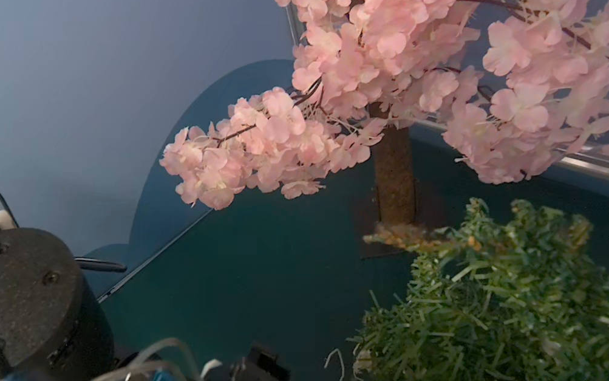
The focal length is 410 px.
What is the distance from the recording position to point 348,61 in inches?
17.56

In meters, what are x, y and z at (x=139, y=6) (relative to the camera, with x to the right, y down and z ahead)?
(-0.302, -0.315, 0.711)

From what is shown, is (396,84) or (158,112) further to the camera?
(158,112)

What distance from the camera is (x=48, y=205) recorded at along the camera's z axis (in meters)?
0.686

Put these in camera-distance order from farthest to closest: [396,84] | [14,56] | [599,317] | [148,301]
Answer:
1. [148,301]
2. [14,56]
3. [396,84]
4. [599,317]

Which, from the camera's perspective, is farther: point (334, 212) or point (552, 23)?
point (334, 212)

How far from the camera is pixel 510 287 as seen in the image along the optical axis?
204 mm

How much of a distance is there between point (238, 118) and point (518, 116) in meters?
0.238

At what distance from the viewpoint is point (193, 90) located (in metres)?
0.846

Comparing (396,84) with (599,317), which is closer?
(599,317)

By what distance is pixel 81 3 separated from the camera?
0.635 meters

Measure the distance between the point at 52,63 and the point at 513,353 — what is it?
71.4 centimetres

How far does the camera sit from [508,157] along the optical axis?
443mm

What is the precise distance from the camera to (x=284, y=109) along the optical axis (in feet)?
1.284

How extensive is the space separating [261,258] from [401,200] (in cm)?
25.0

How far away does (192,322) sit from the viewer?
672 mm

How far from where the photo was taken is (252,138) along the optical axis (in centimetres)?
40.6

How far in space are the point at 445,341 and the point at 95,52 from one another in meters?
0.690

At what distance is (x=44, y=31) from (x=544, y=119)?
0.676 m

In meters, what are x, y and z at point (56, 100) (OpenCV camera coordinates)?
(-0.436, -0.151, 0.645)

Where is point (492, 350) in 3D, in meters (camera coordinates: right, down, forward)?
(0.093, 0.079, 0.242)

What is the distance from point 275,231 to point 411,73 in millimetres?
395

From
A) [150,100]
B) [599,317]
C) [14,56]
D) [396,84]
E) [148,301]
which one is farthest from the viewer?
[150,100]
